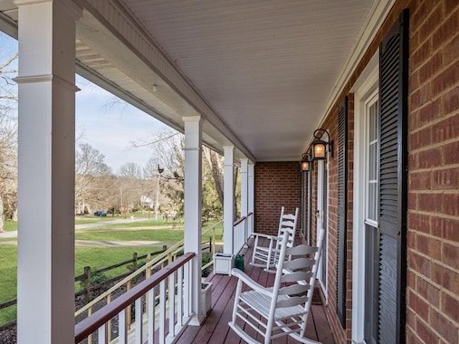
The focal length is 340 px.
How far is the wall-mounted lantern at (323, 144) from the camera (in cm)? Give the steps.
Opposite edges: (321, 128), (321, 160)
Actual size ≈ 38.7 cm
Size in the image = 160 − 128 = 32 px
Depth = focal length × actual size / size in the image = 340 × 38.7 / 32 = 411.2 cm
